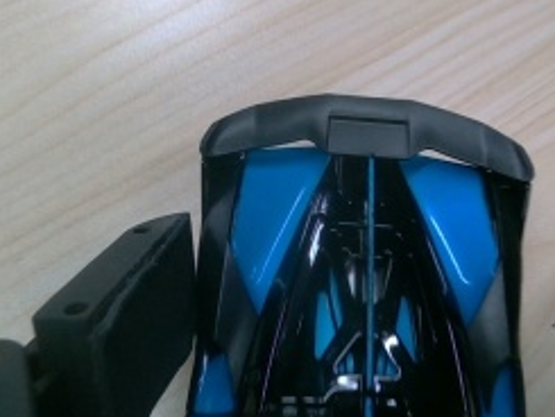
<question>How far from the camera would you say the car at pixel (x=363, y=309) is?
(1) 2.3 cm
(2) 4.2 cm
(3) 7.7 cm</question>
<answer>(3) 7.7 cm</answer>
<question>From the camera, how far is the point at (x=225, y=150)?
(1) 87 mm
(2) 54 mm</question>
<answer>(1) 87 mm</answer>
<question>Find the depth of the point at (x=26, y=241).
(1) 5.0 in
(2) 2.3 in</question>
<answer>(1) 5.0 in</answer>
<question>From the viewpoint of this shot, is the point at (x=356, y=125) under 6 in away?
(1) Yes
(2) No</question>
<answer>(1) Yes</answer>
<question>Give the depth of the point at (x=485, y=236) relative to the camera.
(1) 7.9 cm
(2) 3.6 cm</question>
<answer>(1) 7.9 cm</answer>
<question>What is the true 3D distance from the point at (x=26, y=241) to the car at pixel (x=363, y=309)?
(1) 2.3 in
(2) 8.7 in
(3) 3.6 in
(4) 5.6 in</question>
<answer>(3) 3.6 in</answer>
